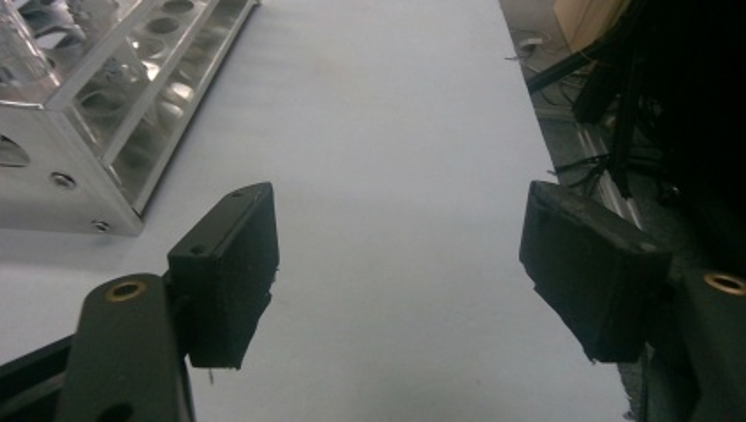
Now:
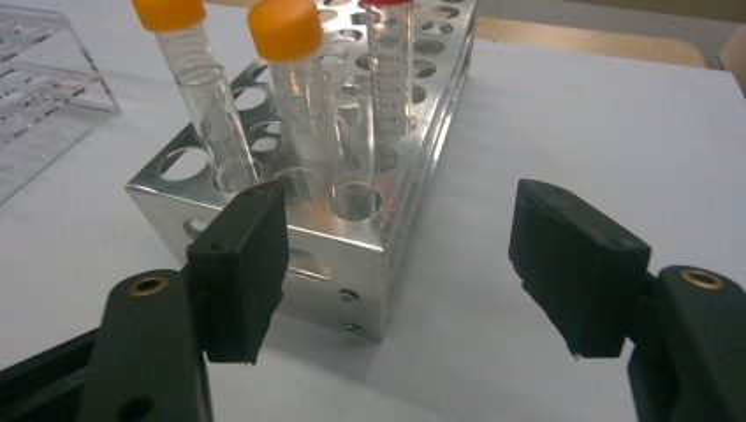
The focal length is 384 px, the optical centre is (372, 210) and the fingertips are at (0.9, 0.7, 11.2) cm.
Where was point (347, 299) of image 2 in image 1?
[63, 185]
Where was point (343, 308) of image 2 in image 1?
[73, 200]
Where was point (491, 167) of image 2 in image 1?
[272, 79]
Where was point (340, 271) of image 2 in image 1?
[27, 146]
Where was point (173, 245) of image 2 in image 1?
out of view
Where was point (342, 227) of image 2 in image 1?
out of view
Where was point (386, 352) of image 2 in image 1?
[142, 243]
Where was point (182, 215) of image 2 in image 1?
out of view
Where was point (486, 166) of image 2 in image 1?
[267, 78]
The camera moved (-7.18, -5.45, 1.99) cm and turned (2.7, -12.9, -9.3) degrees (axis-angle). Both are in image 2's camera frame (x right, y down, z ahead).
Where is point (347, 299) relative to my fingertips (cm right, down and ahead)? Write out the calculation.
In image 1: (63, 185)
Lens distortion: small
With the camera's turn undone = (63, 185) rotated by (-2.7, 12.9, 9.3) degrees = (191, 169)
Disparity in x = 191 - 347 = -156 px
Pixels from centre = 191 - 372 = -181 px
Depth = (focal length · move right - pixels from centre · move ahead) / disparity = (384 · (-7.18) - (-181) · 1.99) / (-156) = (-2757.12 - (-360.19)) / (-156) = -2396.93 / (-156) = 15.4 cm
Right of the camera = (x - centre x) · depth / focal length = (347 - 372) · 15.4 / 384 = -1.0 cm
Down from the camera = (y - centre y) · depth / focal length = (299 - 210) · 15.4 / 384 = 3.6 cm
Offset = (right, down, depth) - fingertips = (-1.0, 3.6, 15.4) - (0.9, 0.7, 11.2) = (-1.9, 2.9, 4.2) cm
If I closed now, would that point be between the fingertips? no
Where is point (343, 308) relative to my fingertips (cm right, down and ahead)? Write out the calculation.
In image 1: (73, 200)
Lens distortion: small
With the camera's turn undone = (73, 200) rotated by (-2.7, 12.9, 9.3) degrees = (196, 183)
Disparity in x = 196 - 343 = -147 px
Pixels from centre = 196 - 372 = -176 px
Depth = (focal length · move right - pixels from centre · move ahead) / disparity = (384 · (-7.18) - (-176) · 1.99) / (-147) = (-2757.12 - (-350.24)) / (-147) = -2406.88 / (-147) = 16.4 cm
Right of the camera = (x - centre x) · depth / focal length = (343 - 372) · 16.4 / 384 = -1.2 cm
Down from the camera = (y - centre y) · depth / focal length = (308 - 210) · 16.4 / 384 = 4.2 cm
Offset = (right, down, depth) - fingertips = (-1.2, 4.2, 16.4) - (0.9, 0.7, 11.2) = (-2.1, 3.5, 5.2) cm
If I closed now, would that point be between the fingertips? no
